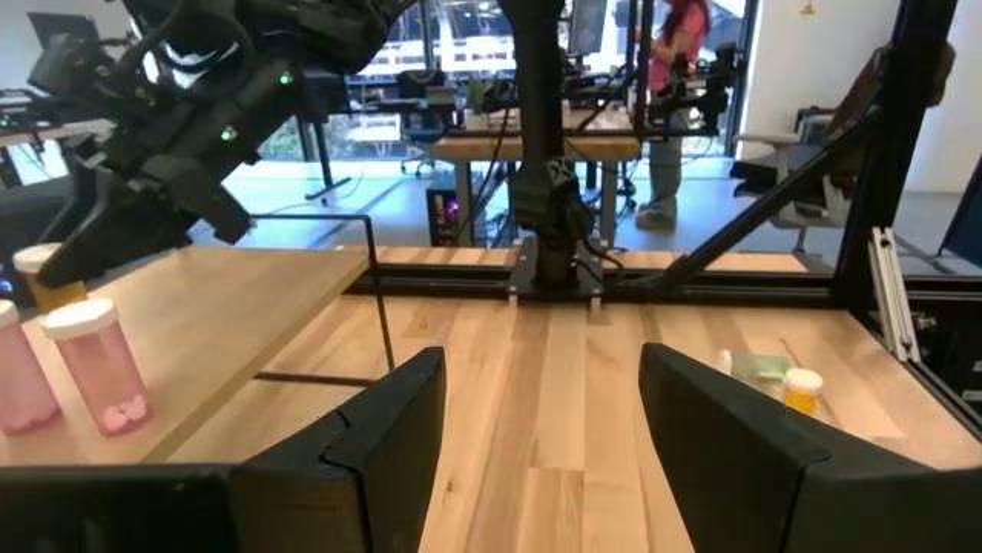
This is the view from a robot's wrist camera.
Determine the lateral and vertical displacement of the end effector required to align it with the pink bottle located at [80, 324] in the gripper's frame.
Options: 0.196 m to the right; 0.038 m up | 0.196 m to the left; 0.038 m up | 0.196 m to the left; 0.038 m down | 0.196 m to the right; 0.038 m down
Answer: 0.196 m to the left; 0.038 m down
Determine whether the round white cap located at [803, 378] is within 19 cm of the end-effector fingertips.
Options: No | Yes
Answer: No
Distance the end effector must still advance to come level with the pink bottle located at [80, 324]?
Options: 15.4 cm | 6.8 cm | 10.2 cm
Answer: 10.2 cm
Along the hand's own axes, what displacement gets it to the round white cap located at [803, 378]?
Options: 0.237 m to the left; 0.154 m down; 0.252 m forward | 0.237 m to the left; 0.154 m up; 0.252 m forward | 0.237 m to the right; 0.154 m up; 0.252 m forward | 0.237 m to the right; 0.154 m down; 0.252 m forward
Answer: 0.237 m to the right; 0.154 m down; 0.252 m forward
